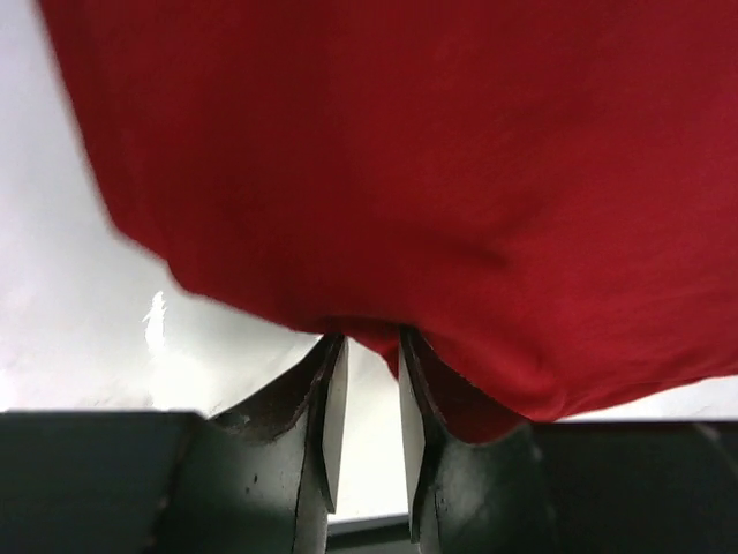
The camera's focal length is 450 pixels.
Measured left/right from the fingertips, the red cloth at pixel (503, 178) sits 4.0 centimeters right.
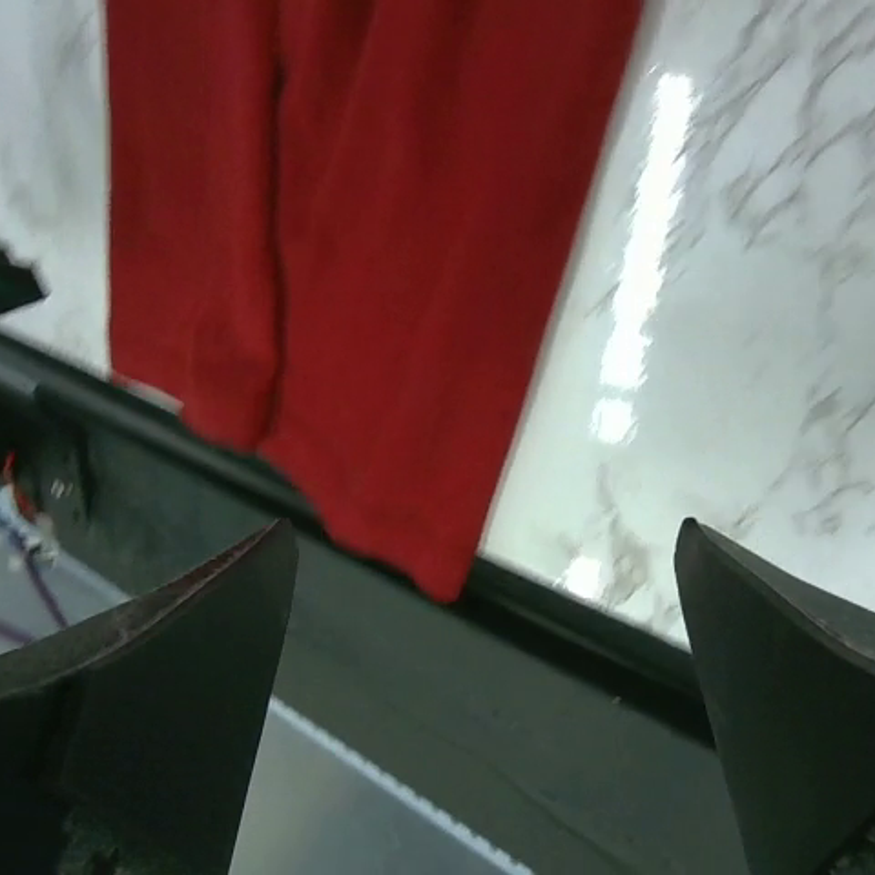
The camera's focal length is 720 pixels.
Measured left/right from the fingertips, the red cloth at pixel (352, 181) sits 4.3 centimeters left.
